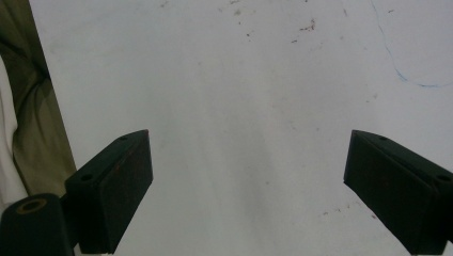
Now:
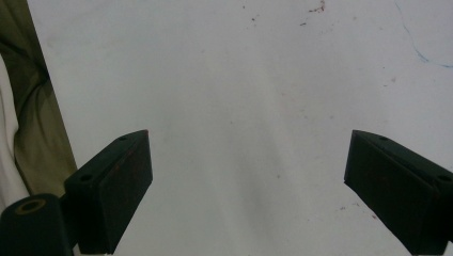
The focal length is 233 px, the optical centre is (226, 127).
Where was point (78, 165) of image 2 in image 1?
[77, 165]
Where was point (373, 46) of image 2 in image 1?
[358, 64]
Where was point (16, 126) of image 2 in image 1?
[15, 125]
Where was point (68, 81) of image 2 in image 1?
[70, 87]
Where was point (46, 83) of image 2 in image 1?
[44, 83]
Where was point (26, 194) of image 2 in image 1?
[24, 193]
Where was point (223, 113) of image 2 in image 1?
[218, 122]
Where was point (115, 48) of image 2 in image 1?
[117, 57]
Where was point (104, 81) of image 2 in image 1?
[105, 88]
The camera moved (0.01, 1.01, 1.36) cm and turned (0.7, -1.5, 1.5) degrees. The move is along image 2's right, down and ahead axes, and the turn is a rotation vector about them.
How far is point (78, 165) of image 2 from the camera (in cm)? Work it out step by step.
In image 1: (77, 165)
Lens distortion: small
Without the rotation = (77, 165) rotated by (-0.7, 1.5, -1.5) degrees = (86, 171)
Disparity in x = 86 - 78 = 8 px, too small to triangulate
Depth: about 20.6 cm
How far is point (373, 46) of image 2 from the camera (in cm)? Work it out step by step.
In image 1: (358, 64)
Lens distortion: small
Without the rotation = (358, 64) rotated by (-0.7, 1.5, -1.5) degrees = (364, 63)
Disparity in y = 63 - 46 = 17 px
Pixels from centre = 63 - 127 = -64 px
Depth = (focal length * move down - pixels from centre * move ahead) / disparity = (233 * 1.01 - (-64) * 1.36) / 17 = (235.33 - (-87.04)) / 17 = 322.37 / 17 = 19.0 cm
